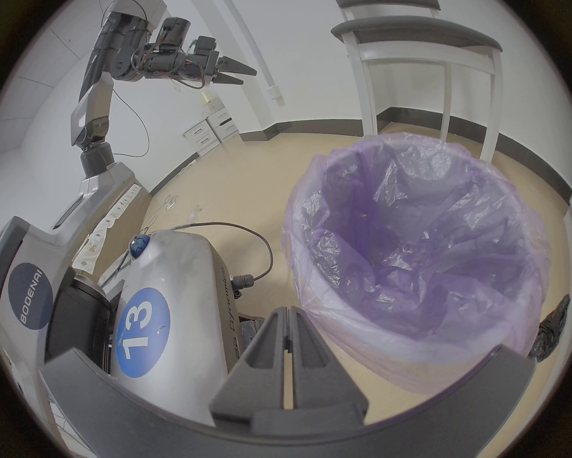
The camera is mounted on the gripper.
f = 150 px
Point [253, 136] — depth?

Approximately 125.3cm.

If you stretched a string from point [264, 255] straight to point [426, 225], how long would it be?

roughly 37.5cm

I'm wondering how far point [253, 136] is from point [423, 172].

About 143.1cm.

